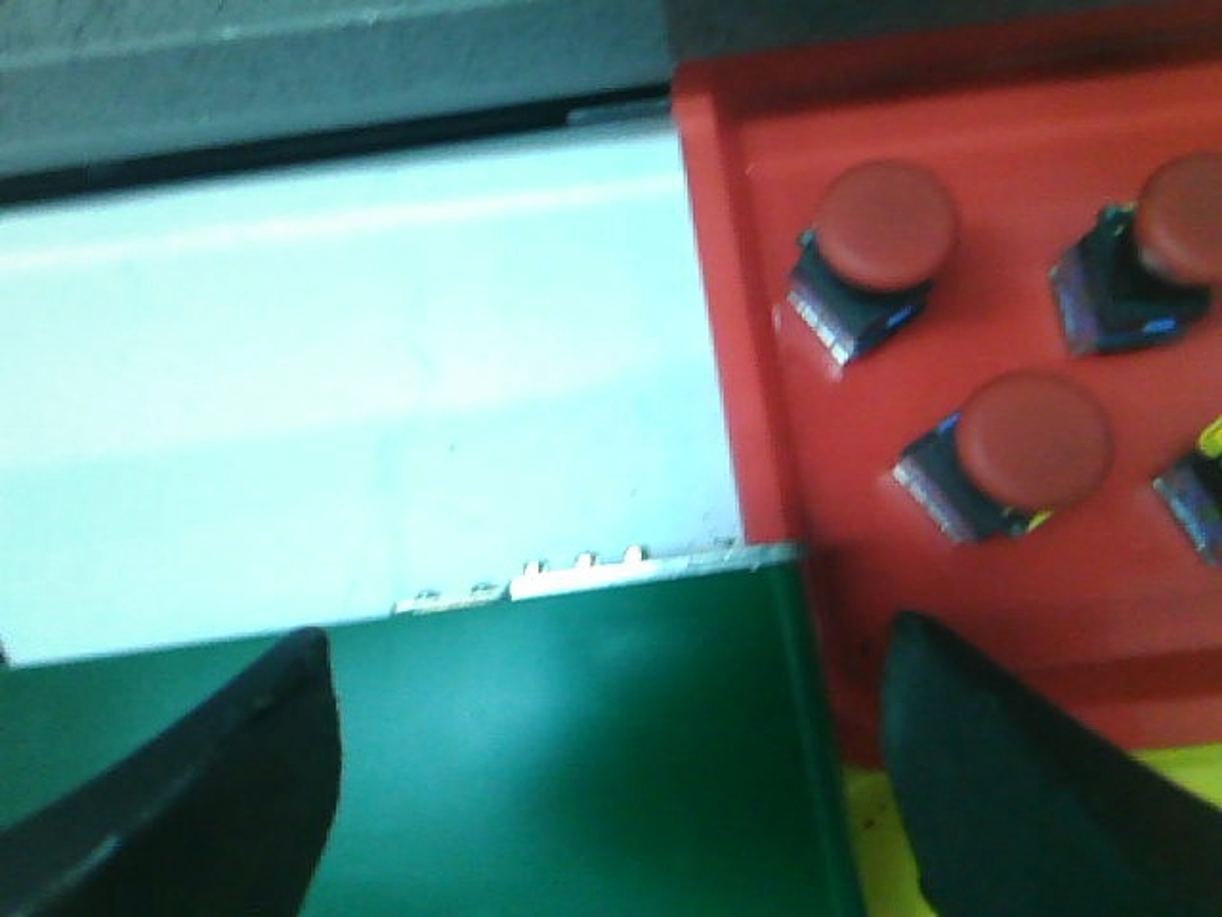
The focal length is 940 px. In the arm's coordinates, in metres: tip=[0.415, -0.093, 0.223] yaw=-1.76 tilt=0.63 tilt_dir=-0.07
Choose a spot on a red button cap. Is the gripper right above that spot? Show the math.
Red button cap: at (1180, 195)
Where the gripper would land: (674, 691)
Gap right in the image ≈ 0.140 m
Gap up in the image ≈ 0.125 m
Image right, in the arm's axes = (cos(yaw), sin(yaw)) = (cos(-1.76), sin(-1.76)) = (-0.188, -0.982)
Image up, in the arm's axes = (-sin(yaw), cos(yaw)) = (0.982, -0.188)
Move = gap right * image right + gap up * image up = 0.140 * (-0.188, -0.982) + 0.125 * (0.982, -0.188) = (0.096, -0.161) m
Goal = tip + move = (0.415, -0.093) + (0.096, -0.161) = (0.511, -0.254) m
Length of the move = sqrt(0.096^2 + (-0.161)^2) = 0.187 m
Lined up (within 0.02 m)? 0.187 >= 0.02, so no
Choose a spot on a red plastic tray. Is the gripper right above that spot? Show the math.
Red plastic tray: at (1045, 119)
Where the gripper would land: (674, 691)
Gap right in the image ≈ 0.136 m
Gap up in the image ≈ 0.193 m
Image right, in the arm's axes = (cos(yaw), sin(yaw)) = (cos(-1.76), sin(-1.76)) = (-0.188, -0.982)
Image up, in the arm's axes = (-sin(yaw), cos(yaw)) = (0.982, -0.188)
Move = gap right * image right + gap up * image up = 0.136 * (-0.188, -0.982) + 0.193 * (0.982, -0.188) = (0.164, -0.170) m
Goal = tip + move = (0.415, -0.093) + (0.164, -0.170) = (0.579, -0.263) m
Length of the move = sqrt(0.164^2 + (-0.170)^2) = 0.236 m
Lined up (within 0.02 m)? 0.236 >= 0.02, so no
